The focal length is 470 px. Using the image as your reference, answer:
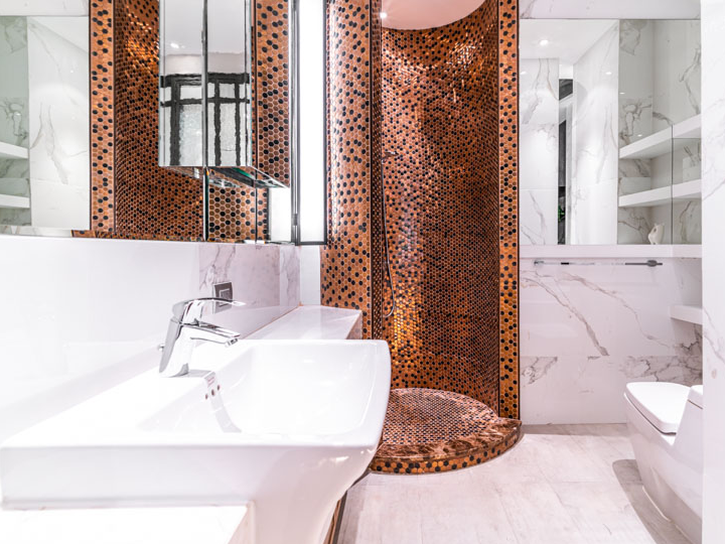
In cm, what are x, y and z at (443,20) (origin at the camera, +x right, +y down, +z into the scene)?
(57, -179, 339)

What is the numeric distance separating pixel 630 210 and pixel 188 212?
2.80 meters

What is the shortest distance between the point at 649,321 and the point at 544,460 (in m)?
1.22

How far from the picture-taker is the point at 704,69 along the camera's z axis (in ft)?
4.13

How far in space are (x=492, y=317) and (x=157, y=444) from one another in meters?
2.82

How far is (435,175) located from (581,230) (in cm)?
107

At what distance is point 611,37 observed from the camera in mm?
3021

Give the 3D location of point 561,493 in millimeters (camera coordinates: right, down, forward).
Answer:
(908, 1014, 2189)

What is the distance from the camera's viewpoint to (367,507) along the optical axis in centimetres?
207

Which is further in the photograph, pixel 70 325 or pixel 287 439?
pixel 70 325

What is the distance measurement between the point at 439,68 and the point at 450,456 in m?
2.68

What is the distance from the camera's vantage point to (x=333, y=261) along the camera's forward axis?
2.39 meters

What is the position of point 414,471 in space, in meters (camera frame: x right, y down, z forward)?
(0.26, 1.01, 2.36)

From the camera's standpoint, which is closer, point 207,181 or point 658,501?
point 207,181

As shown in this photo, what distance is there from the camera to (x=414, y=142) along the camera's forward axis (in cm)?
356

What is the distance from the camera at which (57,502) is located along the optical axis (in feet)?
1.75

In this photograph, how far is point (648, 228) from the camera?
120 inches

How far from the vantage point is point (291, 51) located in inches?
88.8

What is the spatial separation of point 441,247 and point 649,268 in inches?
52.1

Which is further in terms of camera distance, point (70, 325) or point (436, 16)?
point (436, 16)

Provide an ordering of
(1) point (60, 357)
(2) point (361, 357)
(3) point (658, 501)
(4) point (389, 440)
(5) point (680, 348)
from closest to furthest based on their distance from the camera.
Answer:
1. (1) point (60, 357)
2. (2) point (361, 357)
3. (3) point (658, 501)
4. (4) point (389, 440)
5. (5) point (680, 348)

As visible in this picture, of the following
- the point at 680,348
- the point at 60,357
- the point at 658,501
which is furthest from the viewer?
the point at 680,348

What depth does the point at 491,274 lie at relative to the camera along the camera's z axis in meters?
3.14
